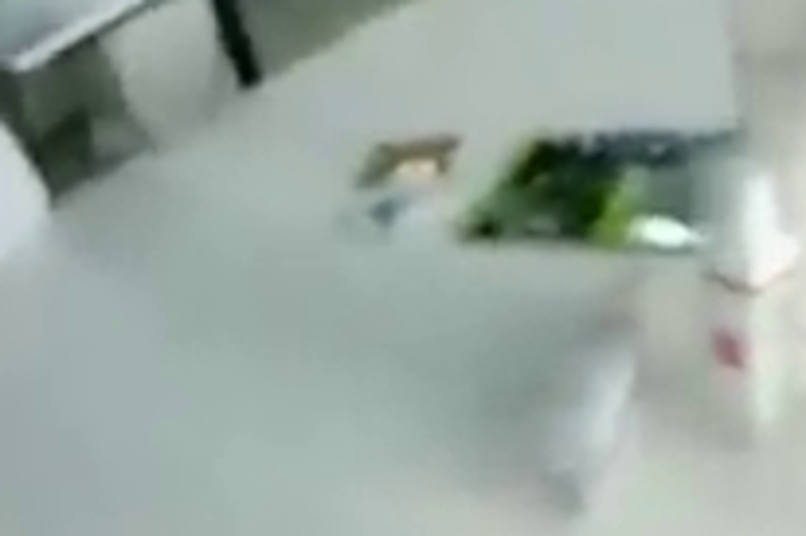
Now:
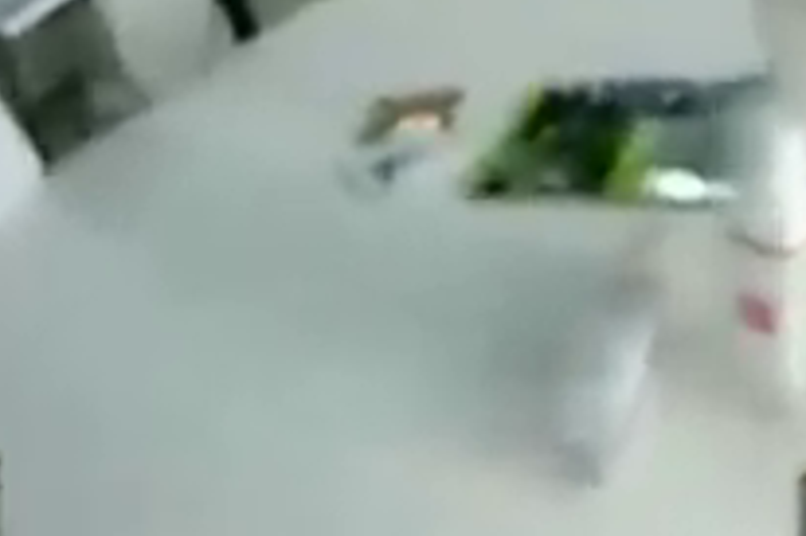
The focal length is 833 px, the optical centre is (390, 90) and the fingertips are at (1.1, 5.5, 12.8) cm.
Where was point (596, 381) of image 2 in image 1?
[579, 412]
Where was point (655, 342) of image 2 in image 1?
[636, 378]
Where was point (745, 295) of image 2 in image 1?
[717, 332]
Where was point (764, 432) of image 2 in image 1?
[736, 463]
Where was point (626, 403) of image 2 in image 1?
[608, 437]
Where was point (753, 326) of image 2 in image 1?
[724, 362]
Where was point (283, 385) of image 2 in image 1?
[280, 417]
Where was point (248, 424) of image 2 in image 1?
[245, 454]
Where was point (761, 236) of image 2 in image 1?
[730, 275]
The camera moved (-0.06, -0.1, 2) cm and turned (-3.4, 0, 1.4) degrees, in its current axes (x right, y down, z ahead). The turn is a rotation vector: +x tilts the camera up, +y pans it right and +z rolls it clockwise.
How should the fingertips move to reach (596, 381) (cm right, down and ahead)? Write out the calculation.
Same point in image 1: (579, 412)
Lens distortion: too large to triangulate
Depth by eye ~ 27.4 cm
Right of the camera ~ 7.2 cm
Down from the camera ~ 10.2 cm
Offset = (right, down, depth) - fingertips = (7.2, 10.2, 27.4) - (1.1, 5.5, 12.8) = (6.1, 4.7, 14.6) cm
Would the fingertips close on that exact spot? no
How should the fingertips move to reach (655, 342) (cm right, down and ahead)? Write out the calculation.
Same point in image 1: (636, 378)
Lens distortion: too large to triangulate
Depth by eye ~ 31.1 cm
Right of the camera ~ 10.6 cm
Down from the camera ~ 10.1 cm
Offset = (right, down, depth) - fingertips = (10.6, 10.1, 31.1) - (1.1, 5.5, 12.8) = (9.5, 4.6, 18.3) cm
Would the fingertips close on that exact spot? no
